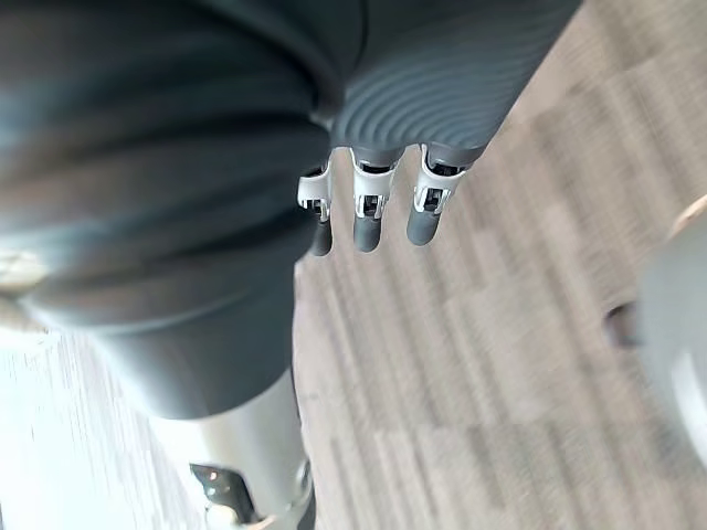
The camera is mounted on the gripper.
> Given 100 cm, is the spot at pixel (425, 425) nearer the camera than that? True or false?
true
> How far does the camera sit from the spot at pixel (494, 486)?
58.3 cm.
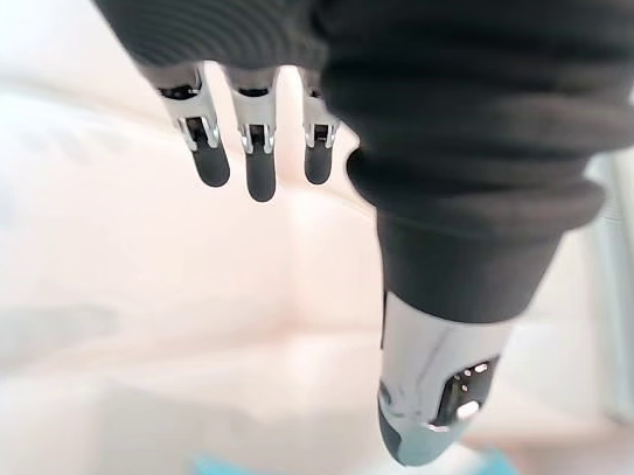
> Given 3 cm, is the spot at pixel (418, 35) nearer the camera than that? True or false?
false
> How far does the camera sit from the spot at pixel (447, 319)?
6.2 cm.
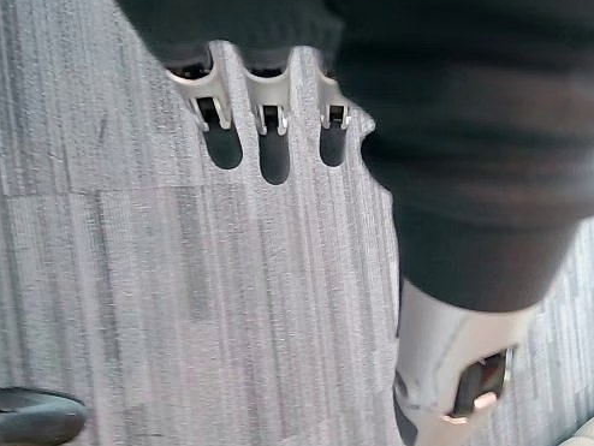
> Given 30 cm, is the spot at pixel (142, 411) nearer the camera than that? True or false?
false
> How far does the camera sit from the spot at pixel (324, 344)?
69.9 cm.
